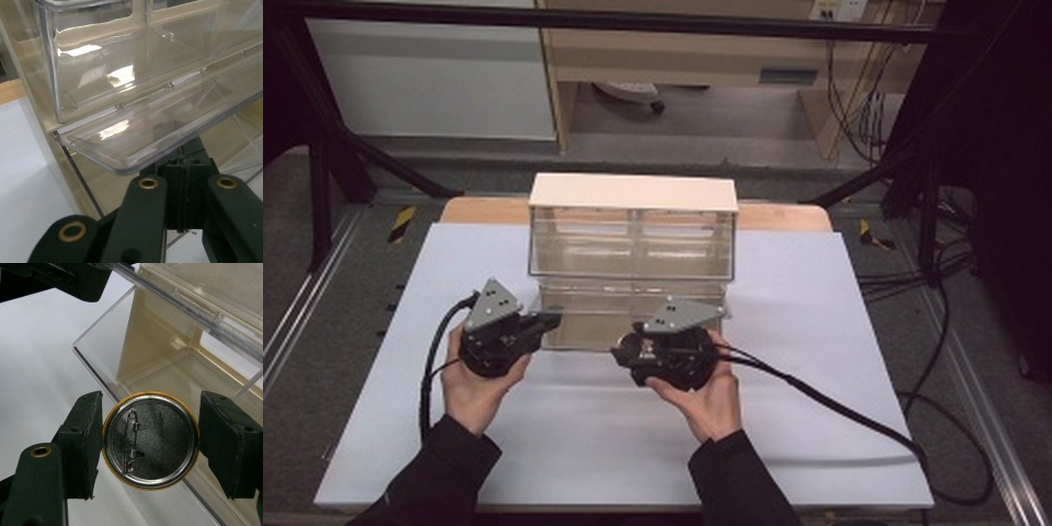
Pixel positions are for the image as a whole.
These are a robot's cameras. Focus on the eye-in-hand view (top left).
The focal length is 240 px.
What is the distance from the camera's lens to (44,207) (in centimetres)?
24.4

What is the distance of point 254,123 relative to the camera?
1.041ft

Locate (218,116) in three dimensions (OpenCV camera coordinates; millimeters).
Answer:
(35, -6, 93)

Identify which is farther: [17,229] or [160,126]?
[17,229]

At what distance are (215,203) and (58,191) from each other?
22.0 cm

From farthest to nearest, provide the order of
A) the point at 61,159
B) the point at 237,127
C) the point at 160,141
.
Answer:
the point at 237,127
the point at 61,159
the point at 160,141

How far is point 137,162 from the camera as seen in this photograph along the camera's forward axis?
77mm

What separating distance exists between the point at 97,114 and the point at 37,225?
14.6cm

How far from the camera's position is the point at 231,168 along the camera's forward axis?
0.268m

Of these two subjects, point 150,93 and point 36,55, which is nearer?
point 36,55

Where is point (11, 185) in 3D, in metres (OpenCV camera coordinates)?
(-0.128, 0.058, 0.264)

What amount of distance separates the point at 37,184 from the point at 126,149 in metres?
0.208

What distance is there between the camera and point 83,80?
14.7 centimetres

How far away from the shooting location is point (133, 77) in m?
0.165

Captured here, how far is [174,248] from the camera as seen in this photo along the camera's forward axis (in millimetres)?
210

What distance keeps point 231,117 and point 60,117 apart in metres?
0.270

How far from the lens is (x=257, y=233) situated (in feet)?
0.166

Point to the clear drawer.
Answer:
[180, 117]
